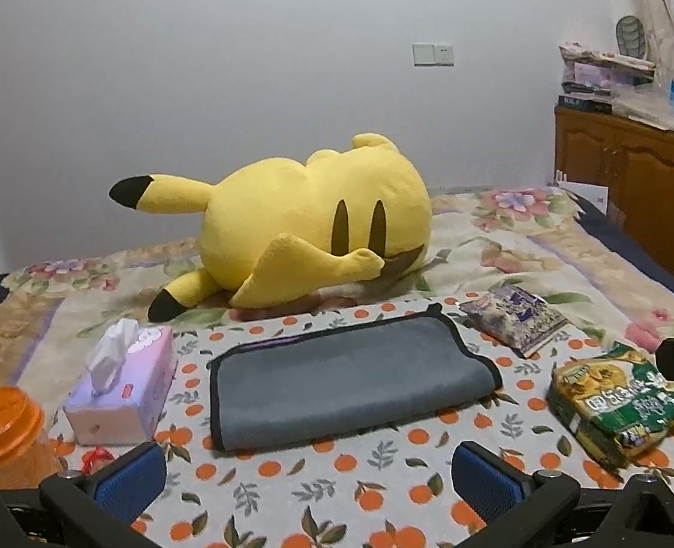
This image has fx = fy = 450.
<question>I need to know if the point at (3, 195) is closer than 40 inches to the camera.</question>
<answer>no</answer>
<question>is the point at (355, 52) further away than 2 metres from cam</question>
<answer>no</answer>
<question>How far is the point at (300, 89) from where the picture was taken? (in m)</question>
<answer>1.596</answer>
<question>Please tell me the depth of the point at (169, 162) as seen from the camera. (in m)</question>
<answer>1.605</answer>
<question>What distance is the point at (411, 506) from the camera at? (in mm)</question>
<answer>324</answer>
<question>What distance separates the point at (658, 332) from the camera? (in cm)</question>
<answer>55.9</answer>
